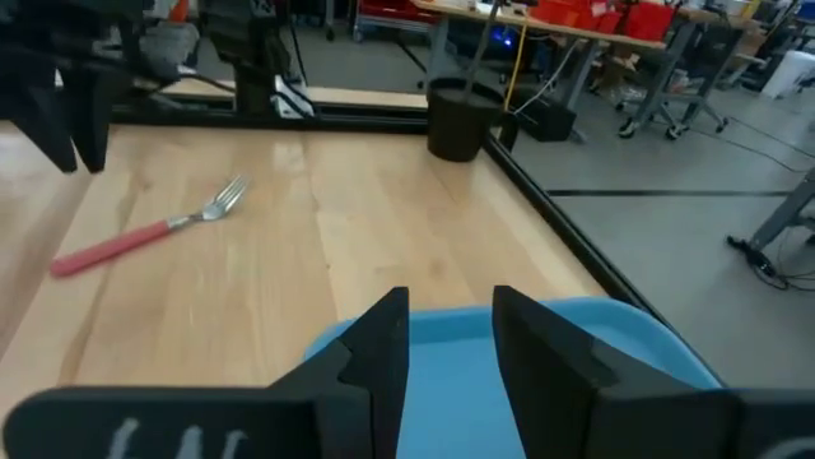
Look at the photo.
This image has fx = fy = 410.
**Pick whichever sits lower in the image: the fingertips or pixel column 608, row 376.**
Pixel column 608, row 376

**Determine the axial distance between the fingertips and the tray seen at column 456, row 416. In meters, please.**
0.142 meters

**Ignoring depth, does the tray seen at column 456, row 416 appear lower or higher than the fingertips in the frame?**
Lower

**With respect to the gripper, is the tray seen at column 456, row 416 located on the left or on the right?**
Right

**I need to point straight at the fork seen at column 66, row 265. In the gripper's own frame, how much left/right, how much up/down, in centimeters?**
Left 29.6 centimeters, then down 8.9 centimeters

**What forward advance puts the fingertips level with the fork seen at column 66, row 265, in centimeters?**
21.3 centimeters

